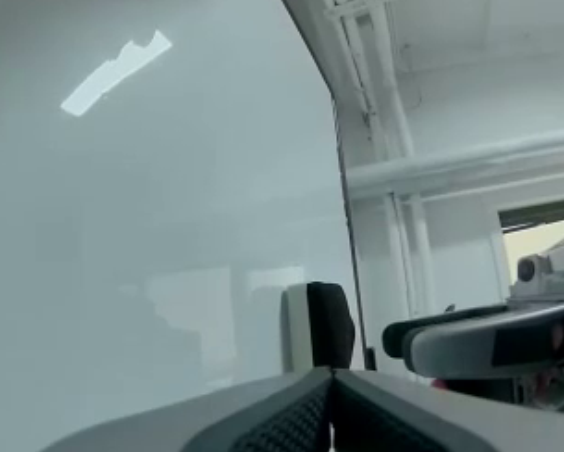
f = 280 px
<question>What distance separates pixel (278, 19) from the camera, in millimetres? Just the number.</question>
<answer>363</answer>
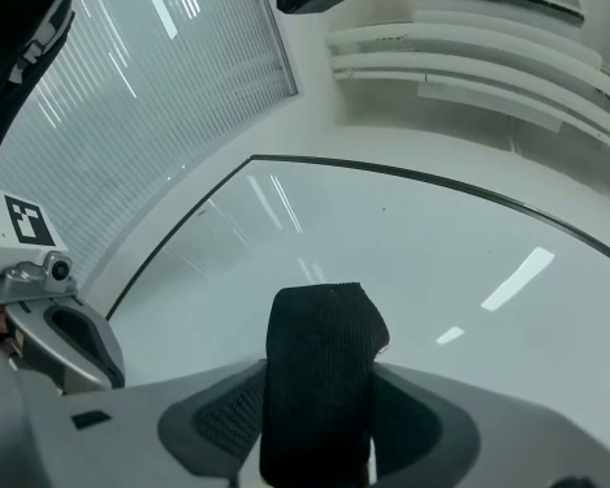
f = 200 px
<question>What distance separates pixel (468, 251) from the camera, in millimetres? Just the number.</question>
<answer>176</answer>
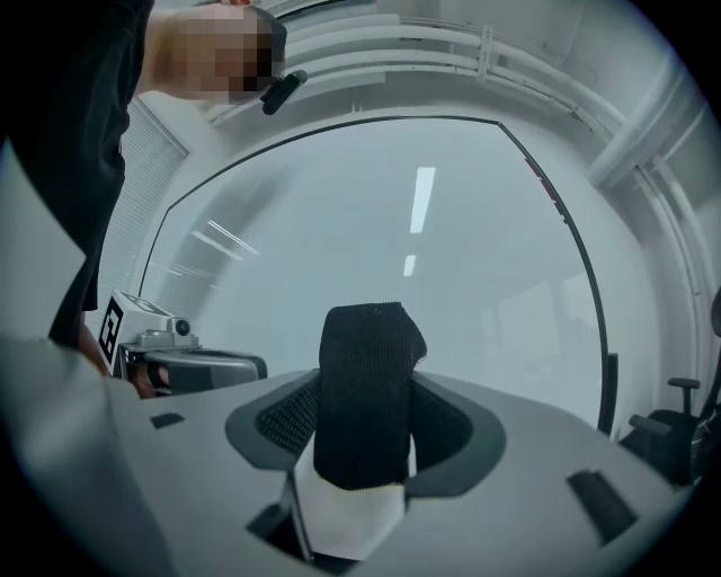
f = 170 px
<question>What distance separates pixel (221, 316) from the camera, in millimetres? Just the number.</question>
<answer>237</answer>
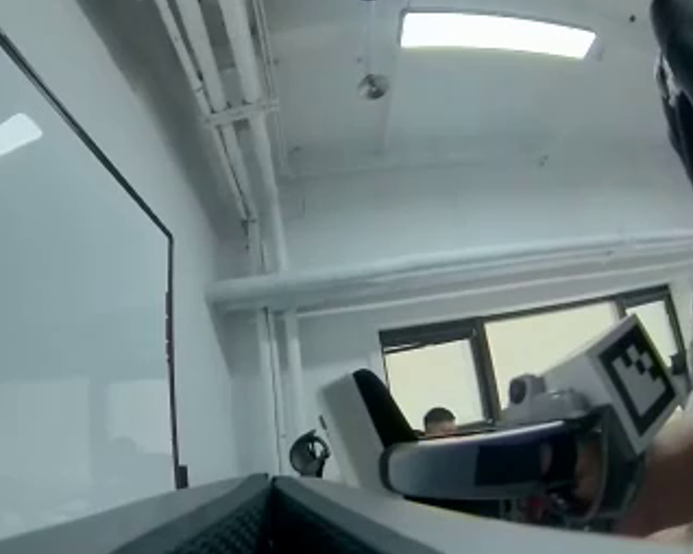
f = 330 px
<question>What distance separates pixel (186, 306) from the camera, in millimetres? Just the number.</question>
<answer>1584</answer>
